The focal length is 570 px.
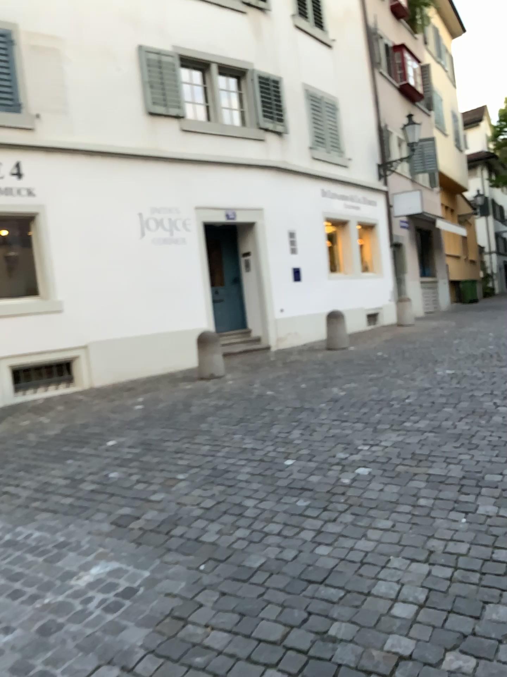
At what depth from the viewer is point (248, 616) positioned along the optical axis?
2271 millimetres

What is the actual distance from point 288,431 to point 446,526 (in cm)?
205

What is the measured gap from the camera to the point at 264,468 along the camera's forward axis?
394 centimetres

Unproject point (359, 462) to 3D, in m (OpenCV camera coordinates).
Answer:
(0.72, 0.88, 3.84)

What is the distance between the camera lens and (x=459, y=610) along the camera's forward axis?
2.16 metres

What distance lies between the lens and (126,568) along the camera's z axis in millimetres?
2771

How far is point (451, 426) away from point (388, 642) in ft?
8.69

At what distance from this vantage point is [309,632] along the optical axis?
2133mm

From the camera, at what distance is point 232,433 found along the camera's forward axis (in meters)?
4.86

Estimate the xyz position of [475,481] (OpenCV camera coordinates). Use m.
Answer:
(1.30, 0.88, 3.34)

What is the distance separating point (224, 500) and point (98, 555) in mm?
824

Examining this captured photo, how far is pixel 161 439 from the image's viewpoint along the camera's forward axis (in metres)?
4.91

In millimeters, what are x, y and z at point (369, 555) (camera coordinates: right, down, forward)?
(541, 1032, 2631)

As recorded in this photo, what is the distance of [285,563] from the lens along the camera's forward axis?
2.64m

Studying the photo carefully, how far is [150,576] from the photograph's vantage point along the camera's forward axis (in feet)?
8.74

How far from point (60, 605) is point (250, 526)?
1012 mm
